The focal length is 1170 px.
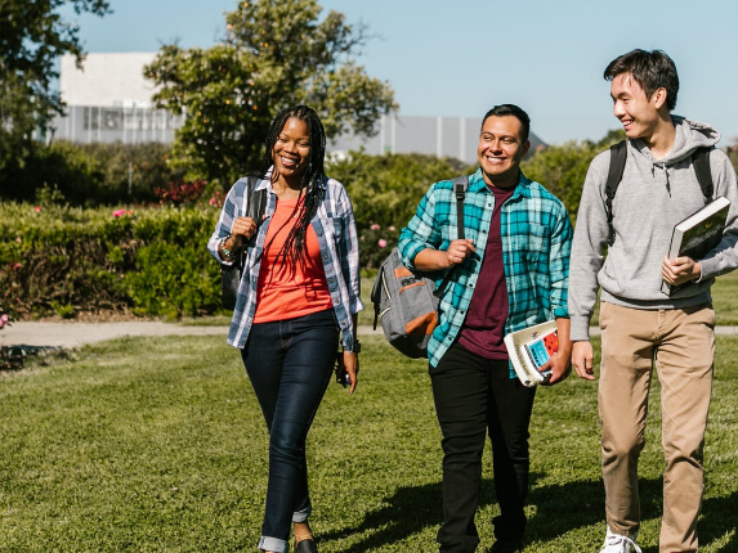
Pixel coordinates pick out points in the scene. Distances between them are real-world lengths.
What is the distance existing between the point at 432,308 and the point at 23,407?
15.8 ft

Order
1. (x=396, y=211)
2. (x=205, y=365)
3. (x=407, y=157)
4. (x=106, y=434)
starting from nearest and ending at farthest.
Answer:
(x=106, y=434) < (x=205, y=365) < (x=396, y=211) < (x=407, y=157)

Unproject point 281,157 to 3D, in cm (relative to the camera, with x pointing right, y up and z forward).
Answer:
(-33, 46, 457)

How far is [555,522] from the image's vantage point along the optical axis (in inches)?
203

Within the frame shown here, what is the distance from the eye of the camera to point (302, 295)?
4.51 meters

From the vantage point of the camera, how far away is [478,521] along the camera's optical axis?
17.2ft

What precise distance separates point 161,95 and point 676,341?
21.9 m

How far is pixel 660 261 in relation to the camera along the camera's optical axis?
4.06 metres

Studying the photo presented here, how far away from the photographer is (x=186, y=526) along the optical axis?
209 inches

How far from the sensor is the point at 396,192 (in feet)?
76.5

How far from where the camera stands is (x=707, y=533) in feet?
16.2

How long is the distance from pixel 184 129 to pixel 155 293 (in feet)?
37.0

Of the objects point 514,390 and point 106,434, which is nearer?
point 514,390

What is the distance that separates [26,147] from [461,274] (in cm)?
2928

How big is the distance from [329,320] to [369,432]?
2.85m

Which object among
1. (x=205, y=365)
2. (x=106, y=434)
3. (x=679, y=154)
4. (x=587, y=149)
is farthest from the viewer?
(x=587, y=149)

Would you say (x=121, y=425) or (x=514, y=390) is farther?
(x=121, y=425)

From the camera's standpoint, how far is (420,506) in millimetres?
5595

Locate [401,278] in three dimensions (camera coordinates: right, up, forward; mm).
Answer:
(126, -7, 4553)

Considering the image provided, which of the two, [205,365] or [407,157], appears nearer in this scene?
[205,365]

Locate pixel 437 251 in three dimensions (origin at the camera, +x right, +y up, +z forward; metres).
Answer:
(0.26, 0.09, 4.38)

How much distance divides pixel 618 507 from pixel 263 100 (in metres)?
21.0

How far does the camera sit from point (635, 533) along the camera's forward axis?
14.6 feet
